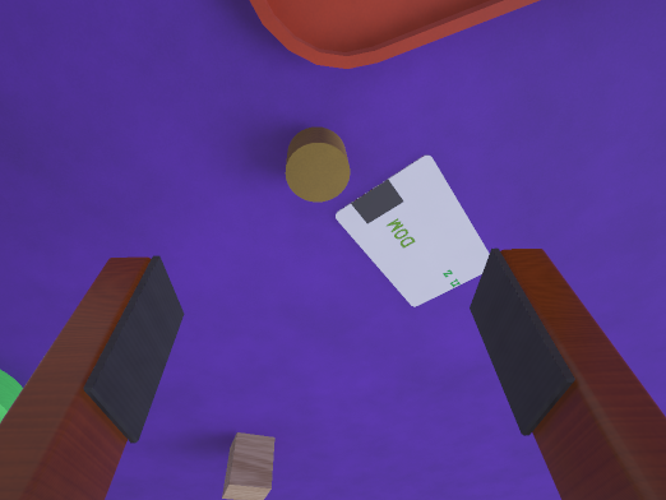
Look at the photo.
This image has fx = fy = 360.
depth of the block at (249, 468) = 290 millimeters
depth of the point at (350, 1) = 124 millimeters
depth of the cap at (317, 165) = 144 millimeters
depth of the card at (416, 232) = 190 millimeters
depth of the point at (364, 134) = 157 millimeters
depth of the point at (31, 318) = 212 millimeters
